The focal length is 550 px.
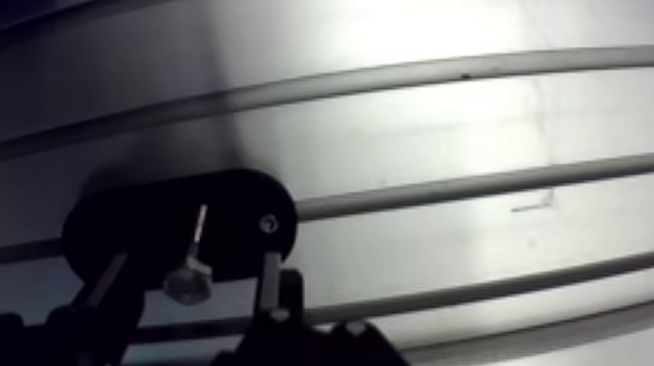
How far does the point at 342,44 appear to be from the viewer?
0.688 ft

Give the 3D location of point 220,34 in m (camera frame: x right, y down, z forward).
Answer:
(-0.041, -0.059, 0.208)

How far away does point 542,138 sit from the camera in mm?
220

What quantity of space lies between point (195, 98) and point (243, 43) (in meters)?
0.031

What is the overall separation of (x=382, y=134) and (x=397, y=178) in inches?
0.76

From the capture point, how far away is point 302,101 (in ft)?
0.709

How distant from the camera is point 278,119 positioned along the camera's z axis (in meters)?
0.217

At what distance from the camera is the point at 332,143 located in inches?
8.66

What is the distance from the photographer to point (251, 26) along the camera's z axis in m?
0.207

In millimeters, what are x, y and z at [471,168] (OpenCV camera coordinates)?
(61, -7, 223)

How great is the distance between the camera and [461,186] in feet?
0.751

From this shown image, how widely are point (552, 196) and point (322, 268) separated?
0.352ft

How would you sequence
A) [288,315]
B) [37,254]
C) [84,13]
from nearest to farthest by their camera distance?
[288,315]
[84,13]
[37,254]

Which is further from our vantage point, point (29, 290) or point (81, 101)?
point (29, 290)

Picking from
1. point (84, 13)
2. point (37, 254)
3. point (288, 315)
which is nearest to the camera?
point (288, 315)

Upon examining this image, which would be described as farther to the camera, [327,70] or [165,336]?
[165,336]

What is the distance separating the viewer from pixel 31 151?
0.723 ft

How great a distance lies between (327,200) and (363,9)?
0.264 ft

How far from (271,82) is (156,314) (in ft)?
0.386

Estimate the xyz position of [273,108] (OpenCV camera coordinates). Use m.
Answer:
(-0.021, -0.030, 0.216)

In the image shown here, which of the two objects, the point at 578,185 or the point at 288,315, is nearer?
the point at 288,315

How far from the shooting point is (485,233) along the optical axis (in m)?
0.231

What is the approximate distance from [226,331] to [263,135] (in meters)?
0.095
